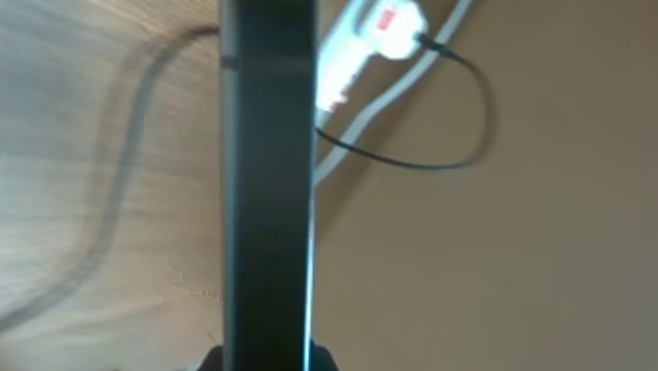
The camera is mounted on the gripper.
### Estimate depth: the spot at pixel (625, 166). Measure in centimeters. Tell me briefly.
About 85.8 centimeters from the camera.

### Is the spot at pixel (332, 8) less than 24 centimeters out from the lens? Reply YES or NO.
NO

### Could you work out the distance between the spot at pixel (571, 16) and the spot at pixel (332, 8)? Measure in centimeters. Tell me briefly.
approx 48.4 centimeters

